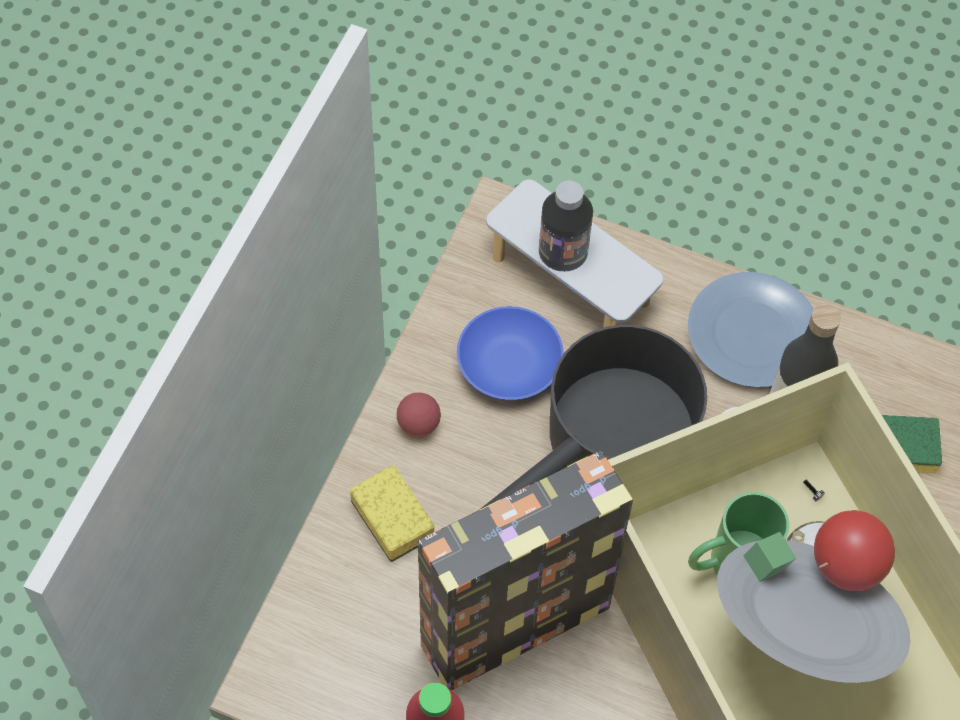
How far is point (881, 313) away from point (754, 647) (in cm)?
107.5

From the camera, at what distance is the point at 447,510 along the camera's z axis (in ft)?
6.700

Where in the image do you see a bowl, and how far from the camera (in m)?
(509, 352), 2.136 m

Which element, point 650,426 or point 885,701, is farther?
point 650,426

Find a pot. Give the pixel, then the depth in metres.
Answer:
[617, 397], 2.110 metres

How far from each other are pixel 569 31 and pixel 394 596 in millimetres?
1461

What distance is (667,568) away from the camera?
201.0 cm

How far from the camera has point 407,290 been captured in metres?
2.920

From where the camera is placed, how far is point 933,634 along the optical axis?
1979mm

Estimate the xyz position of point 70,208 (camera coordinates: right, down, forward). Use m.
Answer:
(-0.660, -0.244, 2.983)

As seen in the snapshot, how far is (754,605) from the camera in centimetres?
184.3

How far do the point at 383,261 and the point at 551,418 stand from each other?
96.2 centimetres

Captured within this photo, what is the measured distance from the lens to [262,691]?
1.938m

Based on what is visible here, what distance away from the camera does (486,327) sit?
7.014ft

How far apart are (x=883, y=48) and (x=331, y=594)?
1.654 metres

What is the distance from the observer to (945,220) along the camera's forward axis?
3003mm

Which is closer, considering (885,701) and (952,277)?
(885,701)

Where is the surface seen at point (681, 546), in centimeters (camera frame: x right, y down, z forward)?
(22.0, 20.4, 202.3)

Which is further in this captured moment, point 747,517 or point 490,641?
point 747,517
